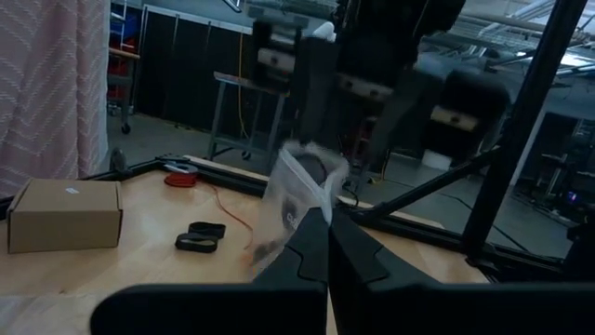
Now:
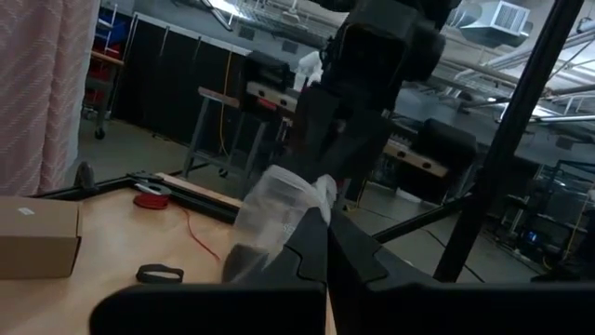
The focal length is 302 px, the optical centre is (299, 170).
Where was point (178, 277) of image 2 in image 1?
[213, 244]
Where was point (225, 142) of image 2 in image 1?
[245, 125]
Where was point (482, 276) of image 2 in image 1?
[515, 239]
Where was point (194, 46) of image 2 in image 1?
[205, 33]
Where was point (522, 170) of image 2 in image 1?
[557, 127]
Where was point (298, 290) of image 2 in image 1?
on the gripper
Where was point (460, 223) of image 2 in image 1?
[487, 181]
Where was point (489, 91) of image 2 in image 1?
[518, 45]
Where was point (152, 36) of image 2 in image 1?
[163, 28]
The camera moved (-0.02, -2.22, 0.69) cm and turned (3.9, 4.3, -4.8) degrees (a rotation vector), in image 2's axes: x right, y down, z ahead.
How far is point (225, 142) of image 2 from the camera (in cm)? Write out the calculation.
In image 1: (245, 125)
Lens distortion: small
Corrected for the turn = (245, 125) rotated by (-3.9, -4.3, 4.8) degrees = (225, 140)
Disparity in y = 140 - 142 = -2 px, too small to triangulate
Depth ≈ 382.7 cm
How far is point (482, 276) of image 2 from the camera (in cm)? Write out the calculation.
In image 1: (515, 239)
Lens distortion: small
Corrected for the turn = (515, 239) rotated by (-3.9, -4.3, 4.8) degrees = (479, 274)
Disparity in x = 479 - 482 = -3 px, too small to triangulate
Depth ≈ 331.1 cm
